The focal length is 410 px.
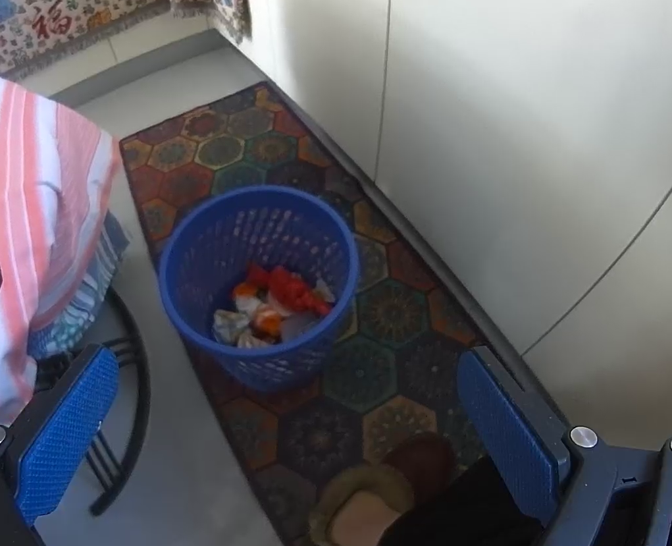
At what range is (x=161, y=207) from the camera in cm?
82.4

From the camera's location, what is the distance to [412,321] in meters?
0.701

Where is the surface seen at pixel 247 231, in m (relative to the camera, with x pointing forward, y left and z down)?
(0.547, 0.121, -0.056)

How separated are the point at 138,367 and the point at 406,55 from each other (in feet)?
2.077

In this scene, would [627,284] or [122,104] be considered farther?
[122,104]

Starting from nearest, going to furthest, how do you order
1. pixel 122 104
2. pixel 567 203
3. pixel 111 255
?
pixel 567 203 < pixel 111 255 < pixel 122 104

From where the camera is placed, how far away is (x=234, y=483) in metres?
0.555

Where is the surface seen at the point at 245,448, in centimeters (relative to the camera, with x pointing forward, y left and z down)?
(57.9, 13.2, 27.4)

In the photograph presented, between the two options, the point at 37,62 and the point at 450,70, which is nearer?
the point at 450,70

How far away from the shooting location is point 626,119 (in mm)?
242

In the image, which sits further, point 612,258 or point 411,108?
point 411,108

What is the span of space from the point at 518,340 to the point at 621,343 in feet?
0.564

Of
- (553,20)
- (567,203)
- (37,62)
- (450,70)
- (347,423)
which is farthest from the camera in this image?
(37,62)

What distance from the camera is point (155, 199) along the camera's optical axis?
83.7 cm

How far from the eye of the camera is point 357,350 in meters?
0.671

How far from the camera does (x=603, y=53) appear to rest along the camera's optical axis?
0.751 feet

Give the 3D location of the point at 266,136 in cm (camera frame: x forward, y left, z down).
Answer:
(95.1, 16.7, -33.5)

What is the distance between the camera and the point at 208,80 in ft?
3.591

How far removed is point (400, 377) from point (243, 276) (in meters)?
0.300

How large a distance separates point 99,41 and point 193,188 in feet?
1.962

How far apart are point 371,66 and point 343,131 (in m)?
0.185

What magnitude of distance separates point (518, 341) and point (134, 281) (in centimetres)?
67.6

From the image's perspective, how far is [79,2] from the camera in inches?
29.68
